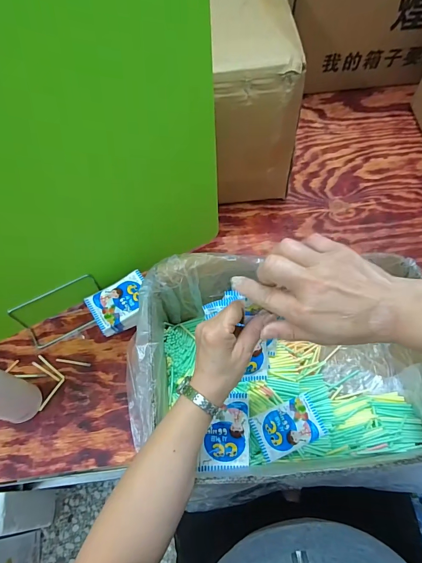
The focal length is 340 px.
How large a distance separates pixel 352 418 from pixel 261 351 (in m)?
0.17

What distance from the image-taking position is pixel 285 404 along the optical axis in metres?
0.48

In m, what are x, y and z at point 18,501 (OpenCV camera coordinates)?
(-0.516, 0.596, 0.847)

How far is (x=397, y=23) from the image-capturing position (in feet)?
2.88

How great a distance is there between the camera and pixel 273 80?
1.905 feet

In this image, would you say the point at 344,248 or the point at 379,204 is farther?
the point at 379,204

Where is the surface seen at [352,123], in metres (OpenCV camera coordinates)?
(0.364, -0.387, 0.934)

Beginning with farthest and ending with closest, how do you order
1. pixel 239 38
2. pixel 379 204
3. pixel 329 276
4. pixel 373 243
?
pixel 379 204 → pixel 373 243 → pixel 239 38 → pixel 329 276

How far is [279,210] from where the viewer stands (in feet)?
2.56

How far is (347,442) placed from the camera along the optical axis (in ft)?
1.46

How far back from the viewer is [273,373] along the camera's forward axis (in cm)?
51.7

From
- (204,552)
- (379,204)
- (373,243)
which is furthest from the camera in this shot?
(379,204)

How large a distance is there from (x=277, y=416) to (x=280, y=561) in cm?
21.8

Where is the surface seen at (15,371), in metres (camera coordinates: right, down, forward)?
(-0.349, 0.167, 0.606)

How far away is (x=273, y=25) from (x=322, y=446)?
2.168 ft

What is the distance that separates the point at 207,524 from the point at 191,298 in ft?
1.28

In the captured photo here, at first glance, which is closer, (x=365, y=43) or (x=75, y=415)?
(x=75, y=415)

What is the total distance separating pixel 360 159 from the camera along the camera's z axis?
2.834 ft

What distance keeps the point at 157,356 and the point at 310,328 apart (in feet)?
0.78

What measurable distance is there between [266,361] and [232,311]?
0.617 feet

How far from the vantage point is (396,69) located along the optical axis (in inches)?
38.22

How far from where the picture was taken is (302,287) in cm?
28.3

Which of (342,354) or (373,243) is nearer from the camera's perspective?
(342,354)
